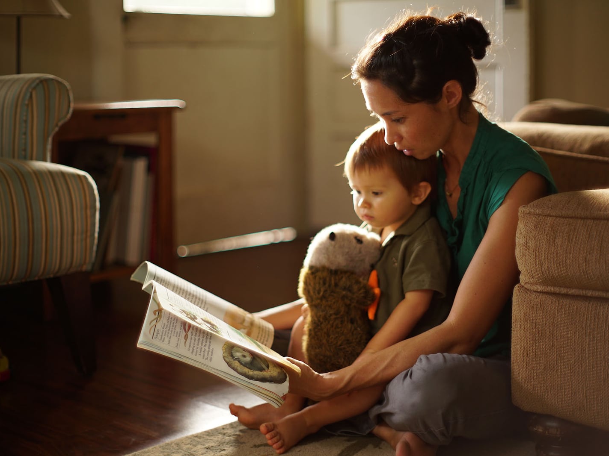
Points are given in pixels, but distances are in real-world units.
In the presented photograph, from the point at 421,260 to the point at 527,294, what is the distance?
0.23 m

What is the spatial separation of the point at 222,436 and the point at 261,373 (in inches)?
11.8

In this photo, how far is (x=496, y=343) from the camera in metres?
1.26

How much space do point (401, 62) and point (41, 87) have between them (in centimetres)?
90

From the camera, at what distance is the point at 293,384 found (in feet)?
3.62

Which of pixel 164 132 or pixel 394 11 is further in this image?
pixel 394 11

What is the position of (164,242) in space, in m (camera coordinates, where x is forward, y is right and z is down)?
(2.24, -0.44, 0.04)

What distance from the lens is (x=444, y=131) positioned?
1222mm

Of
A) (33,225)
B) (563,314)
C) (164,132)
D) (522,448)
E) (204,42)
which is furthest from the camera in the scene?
(204,42)

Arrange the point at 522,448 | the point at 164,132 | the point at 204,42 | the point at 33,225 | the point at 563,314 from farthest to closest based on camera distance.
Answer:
the point at 204,42 → the point at 164,132 → the point at 33,225 → the point at 522,448 → the point at 563,314

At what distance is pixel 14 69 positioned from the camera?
234 centimetres

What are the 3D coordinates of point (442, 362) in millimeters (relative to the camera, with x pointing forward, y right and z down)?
(1099, 213, 208)

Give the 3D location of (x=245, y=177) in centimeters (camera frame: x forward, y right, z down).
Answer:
(307, -25, -22)

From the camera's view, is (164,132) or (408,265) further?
(164,132)

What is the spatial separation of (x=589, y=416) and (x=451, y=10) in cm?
200

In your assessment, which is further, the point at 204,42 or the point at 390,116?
the point at 204,42

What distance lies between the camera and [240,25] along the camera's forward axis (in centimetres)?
296

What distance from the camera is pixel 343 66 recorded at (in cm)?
305

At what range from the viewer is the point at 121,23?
2.56m

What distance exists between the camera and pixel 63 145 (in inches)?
90.7

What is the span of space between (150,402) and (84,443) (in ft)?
0.70

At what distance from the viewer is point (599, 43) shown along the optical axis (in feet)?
8.67

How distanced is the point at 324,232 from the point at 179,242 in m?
1.66
